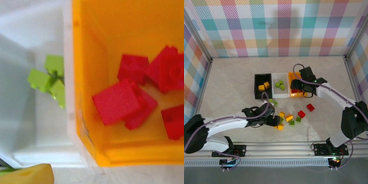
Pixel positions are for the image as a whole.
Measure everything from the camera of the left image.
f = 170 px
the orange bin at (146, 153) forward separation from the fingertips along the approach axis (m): 0.067
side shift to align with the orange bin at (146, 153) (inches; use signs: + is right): 1.1
